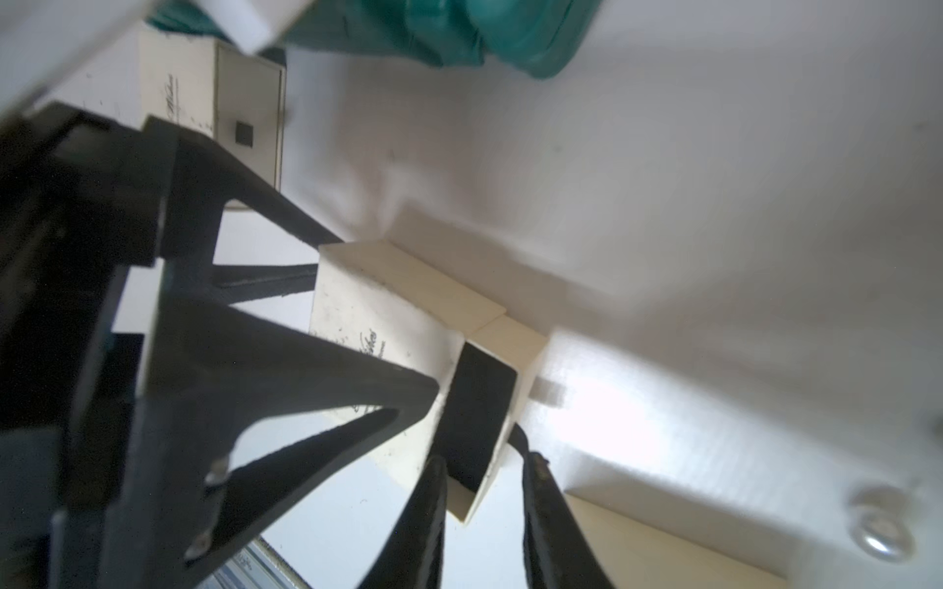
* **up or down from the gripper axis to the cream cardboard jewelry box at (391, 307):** up
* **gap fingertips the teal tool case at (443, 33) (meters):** 0.124
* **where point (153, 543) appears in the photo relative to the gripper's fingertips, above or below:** below
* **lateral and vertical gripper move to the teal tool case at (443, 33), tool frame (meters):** left 0.010 / up 0.108
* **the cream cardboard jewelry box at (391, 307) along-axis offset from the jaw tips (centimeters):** 4.4
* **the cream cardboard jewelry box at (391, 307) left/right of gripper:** left
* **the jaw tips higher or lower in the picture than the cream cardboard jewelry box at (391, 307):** lower
